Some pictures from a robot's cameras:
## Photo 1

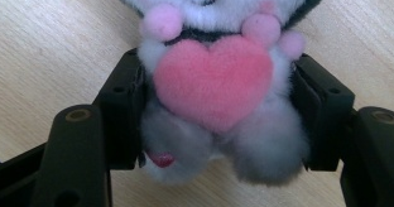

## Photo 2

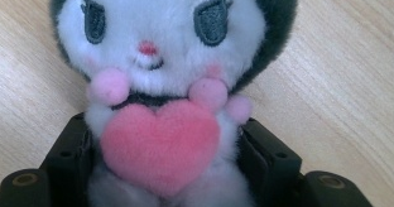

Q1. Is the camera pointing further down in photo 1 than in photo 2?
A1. yes

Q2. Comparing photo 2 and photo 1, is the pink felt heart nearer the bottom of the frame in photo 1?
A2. no

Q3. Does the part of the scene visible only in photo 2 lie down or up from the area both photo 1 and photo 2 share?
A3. up

